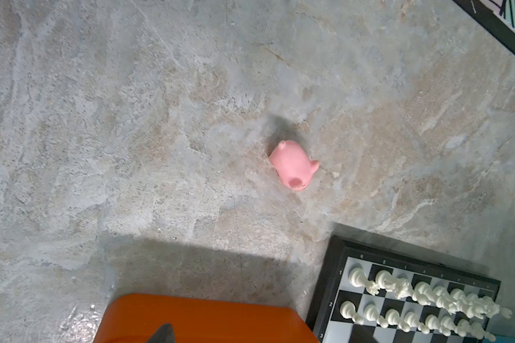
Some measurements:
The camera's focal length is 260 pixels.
(1) Pushing the white pawn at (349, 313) rightward: does that bring it nearer the image centre?
Solution: No
(2) Scanning the photo from top to bottom, which of the white pawn or the pink pig toy would you reach last?
Solution: The white pawn
(3) Imagine arms parked at each side of the frame. Which arm, left or right, would need to stretch less to reach the white pawn?
Solution: Right
